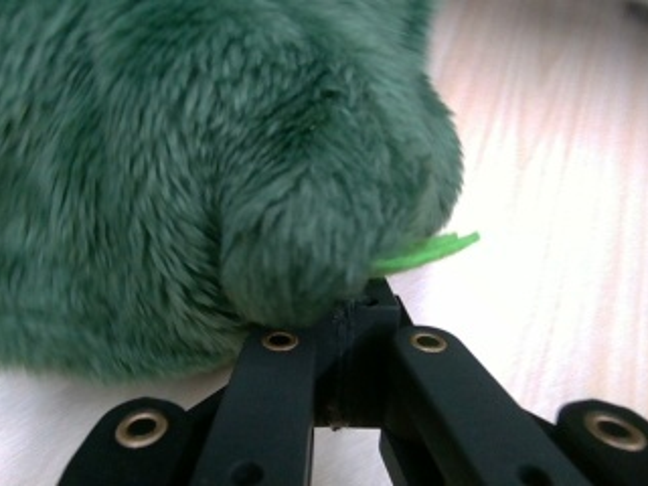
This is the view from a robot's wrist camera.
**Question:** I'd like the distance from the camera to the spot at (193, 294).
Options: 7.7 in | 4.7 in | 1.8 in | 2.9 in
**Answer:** 2.9 in

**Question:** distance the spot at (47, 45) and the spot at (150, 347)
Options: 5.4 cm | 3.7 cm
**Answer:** 5.4 cm

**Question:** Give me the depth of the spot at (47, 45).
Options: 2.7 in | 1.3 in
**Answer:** 2.7 in

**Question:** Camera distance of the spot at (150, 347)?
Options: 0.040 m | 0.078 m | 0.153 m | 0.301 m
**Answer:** 0.078 m

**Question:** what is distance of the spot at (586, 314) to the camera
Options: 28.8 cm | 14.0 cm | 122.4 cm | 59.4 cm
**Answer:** 14.0 cm

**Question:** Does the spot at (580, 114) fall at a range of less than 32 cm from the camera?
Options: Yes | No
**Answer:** Yes

